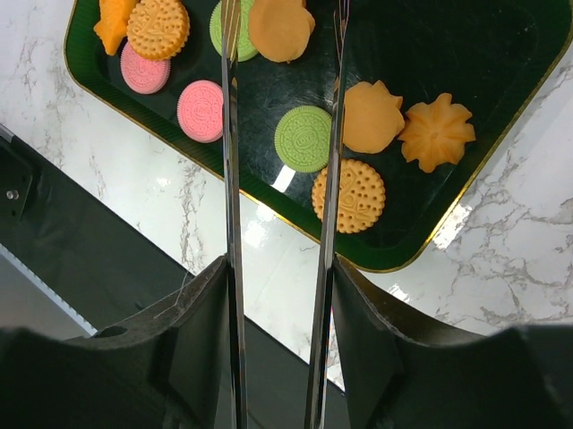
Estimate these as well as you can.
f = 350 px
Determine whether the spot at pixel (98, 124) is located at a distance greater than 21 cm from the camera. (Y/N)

Y

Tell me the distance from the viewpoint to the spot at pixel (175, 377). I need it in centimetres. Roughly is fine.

7 cm

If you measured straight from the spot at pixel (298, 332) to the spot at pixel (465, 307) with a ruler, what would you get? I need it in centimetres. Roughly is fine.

12 cm

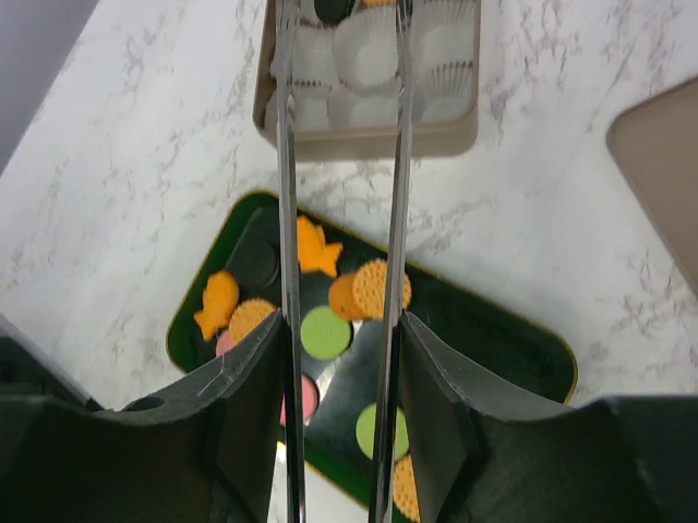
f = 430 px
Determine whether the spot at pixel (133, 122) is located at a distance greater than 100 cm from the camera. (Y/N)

N

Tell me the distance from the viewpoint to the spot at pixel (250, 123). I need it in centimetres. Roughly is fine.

43 cm

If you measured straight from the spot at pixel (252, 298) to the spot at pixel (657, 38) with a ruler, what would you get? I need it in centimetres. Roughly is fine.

39 cm

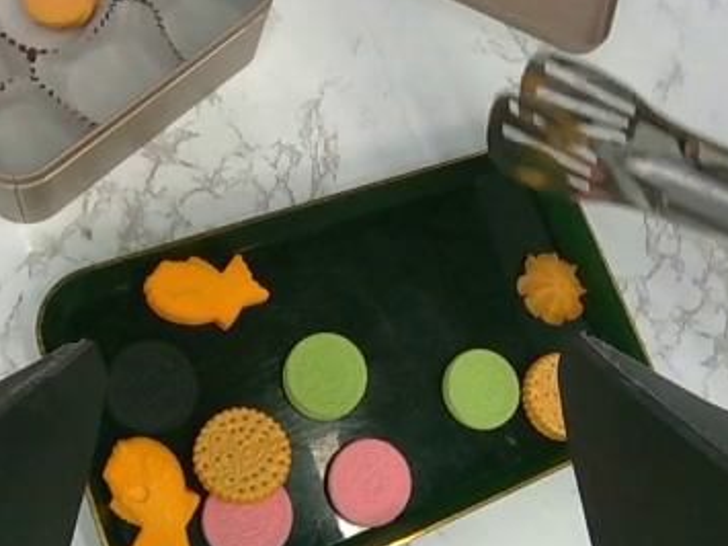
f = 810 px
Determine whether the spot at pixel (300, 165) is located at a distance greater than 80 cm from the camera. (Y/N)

N

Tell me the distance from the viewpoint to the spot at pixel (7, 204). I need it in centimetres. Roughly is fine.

38 cm

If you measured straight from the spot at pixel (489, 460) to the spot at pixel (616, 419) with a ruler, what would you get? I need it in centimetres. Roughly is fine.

34 cm

